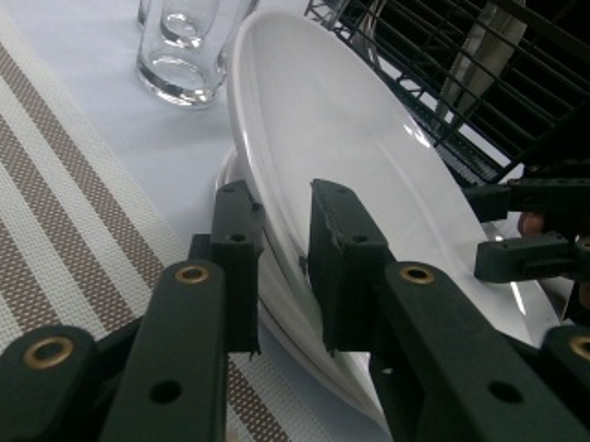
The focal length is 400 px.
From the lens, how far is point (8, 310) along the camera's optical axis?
0.123 m

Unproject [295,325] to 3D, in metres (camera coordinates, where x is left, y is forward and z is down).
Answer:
(0.000, 0.118, 0.031)

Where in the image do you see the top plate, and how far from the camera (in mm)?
[325,118], 194 mm

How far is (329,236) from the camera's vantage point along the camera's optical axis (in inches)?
3.45

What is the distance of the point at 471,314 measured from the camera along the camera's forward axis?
0.216ft

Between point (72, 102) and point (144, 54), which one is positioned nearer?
point (72, 102)

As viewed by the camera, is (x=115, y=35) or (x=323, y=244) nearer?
(x=323, y=244)

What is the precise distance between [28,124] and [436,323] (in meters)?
0.197

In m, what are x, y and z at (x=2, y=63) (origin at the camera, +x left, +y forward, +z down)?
(0.155, 0.196, -0.084)

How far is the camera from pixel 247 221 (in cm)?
8.9

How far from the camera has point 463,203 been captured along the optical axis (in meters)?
0.244

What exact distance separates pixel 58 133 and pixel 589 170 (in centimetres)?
31.1

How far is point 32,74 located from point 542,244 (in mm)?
281

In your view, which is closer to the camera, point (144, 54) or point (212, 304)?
point (212, 304)

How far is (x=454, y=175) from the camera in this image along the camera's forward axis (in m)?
0.320

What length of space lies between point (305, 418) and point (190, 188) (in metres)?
0.120

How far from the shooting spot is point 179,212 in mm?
188

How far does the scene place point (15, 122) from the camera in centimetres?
17.5
